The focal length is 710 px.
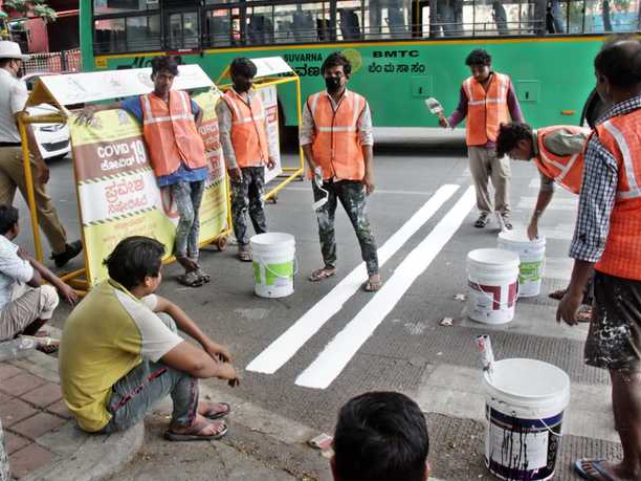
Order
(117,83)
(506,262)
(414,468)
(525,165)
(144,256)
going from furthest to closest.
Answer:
(525,165) > (117,83) > (506,262) > (144,256) > (414,468)

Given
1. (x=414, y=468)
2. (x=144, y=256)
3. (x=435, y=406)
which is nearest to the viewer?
(x=414, y=468)

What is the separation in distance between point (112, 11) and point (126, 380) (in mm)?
12096

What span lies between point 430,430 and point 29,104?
4056 mm

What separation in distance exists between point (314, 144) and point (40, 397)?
3.11 metres

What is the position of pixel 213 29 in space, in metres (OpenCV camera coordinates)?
(-1.99, -3.90, 13.15)

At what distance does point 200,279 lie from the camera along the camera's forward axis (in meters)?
6.44

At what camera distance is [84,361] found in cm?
330

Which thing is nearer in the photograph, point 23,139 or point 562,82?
point 23,139

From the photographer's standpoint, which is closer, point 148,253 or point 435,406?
point 148,253

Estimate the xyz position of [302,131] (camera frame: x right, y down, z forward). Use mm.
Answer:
(-160, -947, 6193)

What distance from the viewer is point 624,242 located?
3.10m

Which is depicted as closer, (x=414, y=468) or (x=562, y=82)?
(x=414, y=468)

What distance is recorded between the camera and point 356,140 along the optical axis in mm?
5968

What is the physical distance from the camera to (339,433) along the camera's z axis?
1.78 m

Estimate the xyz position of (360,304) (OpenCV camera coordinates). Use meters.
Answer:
(0.33, 0.52, 5.80)

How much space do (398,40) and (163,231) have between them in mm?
7060

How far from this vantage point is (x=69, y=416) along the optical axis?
378 centimetres

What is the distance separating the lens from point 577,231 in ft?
10.2

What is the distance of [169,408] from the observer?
13.4ft

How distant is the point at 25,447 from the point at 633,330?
9.56ft

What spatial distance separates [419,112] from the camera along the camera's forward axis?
1231 cm

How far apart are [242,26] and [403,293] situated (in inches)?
332
